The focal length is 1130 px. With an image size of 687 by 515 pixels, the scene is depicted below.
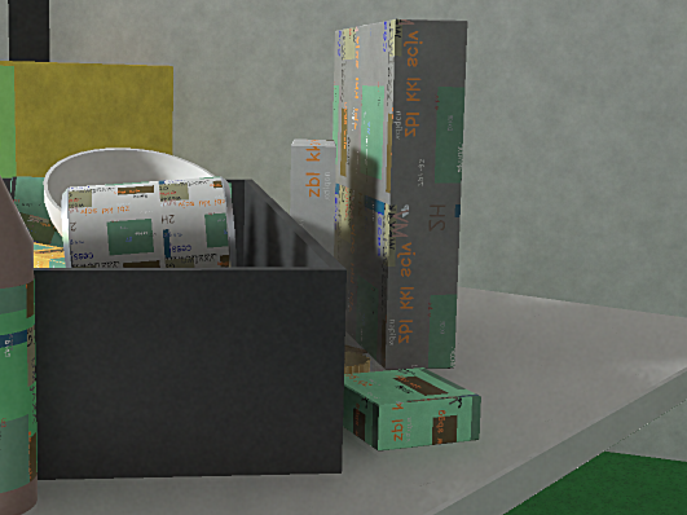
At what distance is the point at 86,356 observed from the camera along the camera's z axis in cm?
62.5

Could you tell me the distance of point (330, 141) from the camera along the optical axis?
961 millimetres

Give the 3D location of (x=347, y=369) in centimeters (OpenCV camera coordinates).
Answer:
(0.3, 8.5, 86.6)

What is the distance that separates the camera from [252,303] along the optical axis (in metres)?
0.64

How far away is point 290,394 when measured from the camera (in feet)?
2.13

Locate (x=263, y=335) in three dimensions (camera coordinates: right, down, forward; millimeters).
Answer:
(-45, 44, 640)

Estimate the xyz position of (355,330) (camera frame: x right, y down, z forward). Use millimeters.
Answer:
(10, 64, 998)

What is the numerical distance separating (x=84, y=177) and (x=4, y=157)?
829 millimetres

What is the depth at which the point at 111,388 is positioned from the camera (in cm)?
63.0

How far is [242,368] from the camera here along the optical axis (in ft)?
2.10

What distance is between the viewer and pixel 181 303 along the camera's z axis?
24.78 inches

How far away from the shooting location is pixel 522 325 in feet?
3.56

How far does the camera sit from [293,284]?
63.8cm

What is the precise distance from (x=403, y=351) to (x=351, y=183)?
17.9cm
